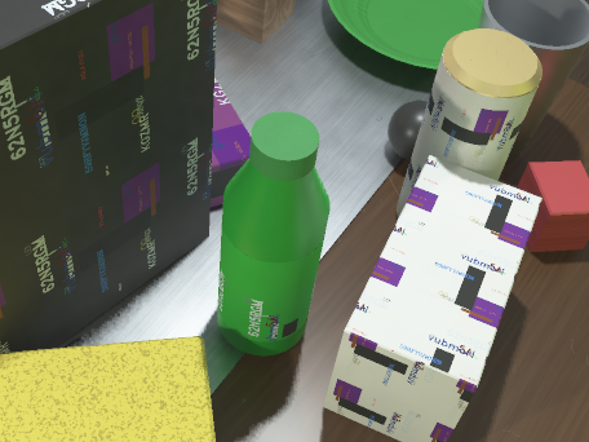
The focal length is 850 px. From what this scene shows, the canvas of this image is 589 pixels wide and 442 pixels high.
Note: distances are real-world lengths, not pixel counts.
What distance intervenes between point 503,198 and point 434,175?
3.9 centimetres

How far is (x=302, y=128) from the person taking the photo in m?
0.377

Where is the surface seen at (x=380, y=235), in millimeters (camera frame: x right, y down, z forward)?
(54, 9, 536)

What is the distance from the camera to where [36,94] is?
0.336 m

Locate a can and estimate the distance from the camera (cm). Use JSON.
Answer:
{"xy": [475, 105], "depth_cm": 44.0}

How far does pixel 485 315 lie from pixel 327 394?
9.4cm

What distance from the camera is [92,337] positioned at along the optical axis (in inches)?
18.35

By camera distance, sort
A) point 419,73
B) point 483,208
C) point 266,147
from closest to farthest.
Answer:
point 266,147, point 483,208, point 419,73

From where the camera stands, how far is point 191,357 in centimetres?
42.6

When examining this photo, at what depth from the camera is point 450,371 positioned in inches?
15.25

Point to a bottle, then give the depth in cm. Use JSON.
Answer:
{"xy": [271, 237], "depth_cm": 39.0}

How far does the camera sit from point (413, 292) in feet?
1.356

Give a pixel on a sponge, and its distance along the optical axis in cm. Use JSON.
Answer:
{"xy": [101, 420], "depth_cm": 39.9}

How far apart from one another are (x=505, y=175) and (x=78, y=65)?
1.089ft

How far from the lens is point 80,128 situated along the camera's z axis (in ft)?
1.207

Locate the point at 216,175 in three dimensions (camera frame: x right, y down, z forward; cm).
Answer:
(-4.7, -2.7, 51.1)

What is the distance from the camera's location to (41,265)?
15.97 inches

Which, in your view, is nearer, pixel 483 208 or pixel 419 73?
pixel 483 208

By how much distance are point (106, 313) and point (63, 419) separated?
3.51 inches
